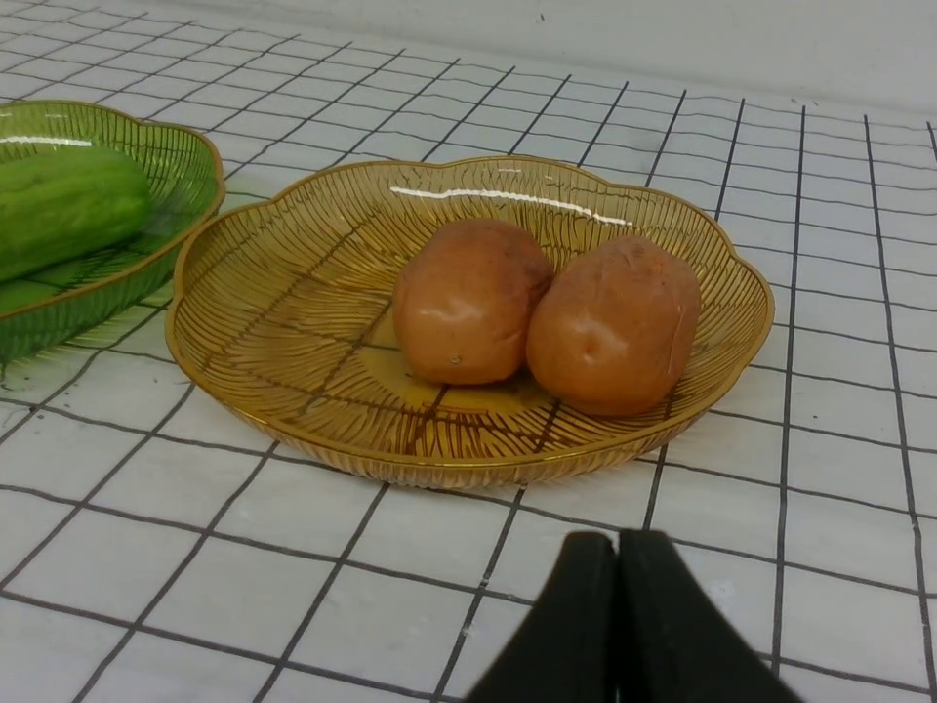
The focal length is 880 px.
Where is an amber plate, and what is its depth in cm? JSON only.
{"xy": [266, 322], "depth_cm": 40.1}
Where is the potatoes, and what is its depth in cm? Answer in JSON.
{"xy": [471, 297], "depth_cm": 34.5}
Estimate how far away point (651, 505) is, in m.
0.33
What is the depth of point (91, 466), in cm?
33.0
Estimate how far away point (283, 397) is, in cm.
36.1
